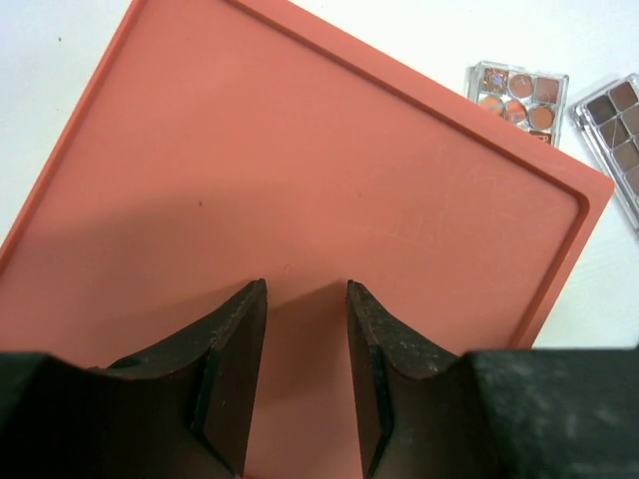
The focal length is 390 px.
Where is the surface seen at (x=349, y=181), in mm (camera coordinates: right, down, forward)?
(10, -23, 151)

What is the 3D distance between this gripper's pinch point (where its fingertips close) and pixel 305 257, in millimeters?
12

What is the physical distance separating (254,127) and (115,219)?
6.5cm

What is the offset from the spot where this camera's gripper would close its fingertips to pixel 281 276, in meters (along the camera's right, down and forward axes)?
(-0.010, -0.004, 0.003)

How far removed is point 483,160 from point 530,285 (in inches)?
2.13

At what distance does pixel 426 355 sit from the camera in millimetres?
78

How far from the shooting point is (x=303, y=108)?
0.493ft

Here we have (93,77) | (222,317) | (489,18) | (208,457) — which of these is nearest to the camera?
(208,457)

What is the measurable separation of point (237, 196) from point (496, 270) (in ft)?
0.35

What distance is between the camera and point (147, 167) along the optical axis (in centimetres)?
15.1

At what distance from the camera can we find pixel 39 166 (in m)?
0.29

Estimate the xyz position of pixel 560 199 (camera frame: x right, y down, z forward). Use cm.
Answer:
(9.6, -1.7, 15.6)

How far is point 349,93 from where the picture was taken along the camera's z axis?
15.1cm

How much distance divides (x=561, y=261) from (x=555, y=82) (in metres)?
0.21

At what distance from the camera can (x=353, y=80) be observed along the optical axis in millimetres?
151

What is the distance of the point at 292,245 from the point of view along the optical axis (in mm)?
151

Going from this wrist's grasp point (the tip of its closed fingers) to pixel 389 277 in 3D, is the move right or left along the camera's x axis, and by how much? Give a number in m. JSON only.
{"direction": "right", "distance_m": 0.033}

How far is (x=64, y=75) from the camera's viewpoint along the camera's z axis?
286mm

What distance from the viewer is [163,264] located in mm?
153

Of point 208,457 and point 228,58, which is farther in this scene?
point 228,58

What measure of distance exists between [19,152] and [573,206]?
0.35m

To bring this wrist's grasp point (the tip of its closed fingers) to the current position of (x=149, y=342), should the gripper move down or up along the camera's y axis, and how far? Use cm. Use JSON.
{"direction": "down", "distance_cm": 2.2}

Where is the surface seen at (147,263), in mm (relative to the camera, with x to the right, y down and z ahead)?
(-69, 9, 153)

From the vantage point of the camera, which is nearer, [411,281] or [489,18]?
[411,281]

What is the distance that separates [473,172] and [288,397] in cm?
11.5

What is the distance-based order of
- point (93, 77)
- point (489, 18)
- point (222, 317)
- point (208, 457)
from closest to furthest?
1. point (208, 457)
2. point (222, 317)
3. point (93, 77)
4. point (489, 18)
